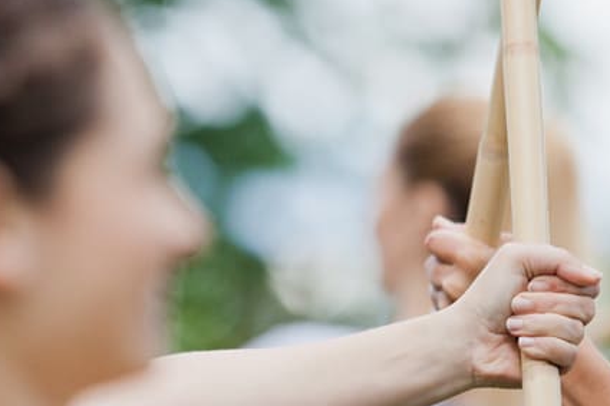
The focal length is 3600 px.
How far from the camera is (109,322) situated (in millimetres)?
3107

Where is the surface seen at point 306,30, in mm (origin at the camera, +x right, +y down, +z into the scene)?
(7, -865, 18104)

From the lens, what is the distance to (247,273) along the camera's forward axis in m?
17.8

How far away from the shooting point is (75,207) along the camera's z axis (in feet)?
10.1

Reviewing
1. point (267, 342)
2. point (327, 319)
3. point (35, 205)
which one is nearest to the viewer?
point (35, 205)

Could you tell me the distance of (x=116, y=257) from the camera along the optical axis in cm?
310

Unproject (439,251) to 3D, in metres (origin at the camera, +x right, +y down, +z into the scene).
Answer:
(0.22, 0.08, 5.77)

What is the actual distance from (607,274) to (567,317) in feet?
54.6

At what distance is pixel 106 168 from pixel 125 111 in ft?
0.27

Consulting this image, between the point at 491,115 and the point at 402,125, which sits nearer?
the point at 491,115

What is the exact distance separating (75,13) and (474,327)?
2.05 m

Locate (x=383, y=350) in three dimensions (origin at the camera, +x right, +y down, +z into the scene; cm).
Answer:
(11, 21, 518)

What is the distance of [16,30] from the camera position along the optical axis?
313 cm

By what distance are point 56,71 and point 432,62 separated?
53.4 ft

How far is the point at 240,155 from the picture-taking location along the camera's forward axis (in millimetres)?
16986

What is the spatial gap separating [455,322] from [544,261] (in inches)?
7.5

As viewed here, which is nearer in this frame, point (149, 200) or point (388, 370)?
point (149, 200)

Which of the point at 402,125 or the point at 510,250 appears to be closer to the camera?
the point at 510,250

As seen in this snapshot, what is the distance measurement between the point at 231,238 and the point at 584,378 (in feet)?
38.4

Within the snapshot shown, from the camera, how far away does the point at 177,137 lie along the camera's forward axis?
55.3ft

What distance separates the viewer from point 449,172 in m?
8.67

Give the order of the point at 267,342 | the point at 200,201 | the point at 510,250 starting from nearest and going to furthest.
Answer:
the point at 510,250 < the point at 267,342 < the point at 200,201

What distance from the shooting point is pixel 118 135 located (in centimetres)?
317
